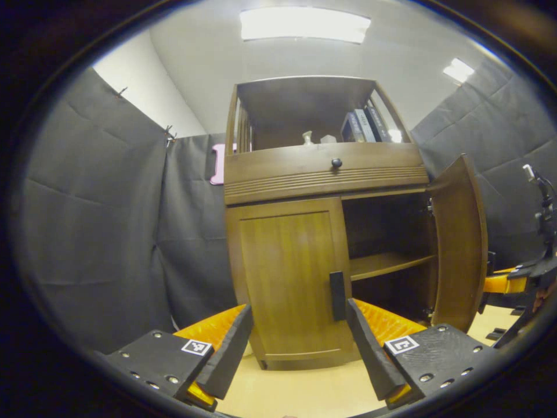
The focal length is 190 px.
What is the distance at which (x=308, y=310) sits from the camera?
0.289 meters

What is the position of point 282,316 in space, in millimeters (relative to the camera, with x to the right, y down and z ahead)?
(3, 225, 290)

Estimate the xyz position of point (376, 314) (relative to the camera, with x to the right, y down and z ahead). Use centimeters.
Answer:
(6.3, 8.1, 9.2)

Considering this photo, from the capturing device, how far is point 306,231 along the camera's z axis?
1.015 feet

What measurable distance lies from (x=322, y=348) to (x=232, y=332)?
12.91 inches

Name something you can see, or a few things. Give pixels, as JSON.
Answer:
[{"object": "shoe cabinet", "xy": [326, 173]}, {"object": "table", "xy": [298, 389]}, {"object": "inner shelf", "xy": [385, 265]}]

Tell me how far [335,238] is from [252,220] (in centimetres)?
14.7

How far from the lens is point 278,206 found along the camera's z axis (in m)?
0.317

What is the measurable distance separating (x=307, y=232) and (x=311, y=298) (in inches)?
5.43

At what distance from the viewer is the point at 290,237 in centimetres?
30.9

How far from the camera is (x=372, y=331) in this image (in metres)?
0.075

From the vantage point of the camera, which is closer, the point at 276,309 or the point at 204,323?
the point at 204,323

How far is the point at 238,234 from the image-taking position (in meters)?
0.310

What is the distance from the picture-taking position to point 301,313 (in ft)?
0.950

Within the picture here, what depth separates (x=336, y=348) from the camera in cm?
27.3

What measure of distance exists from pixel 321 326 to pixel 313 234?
0.209m
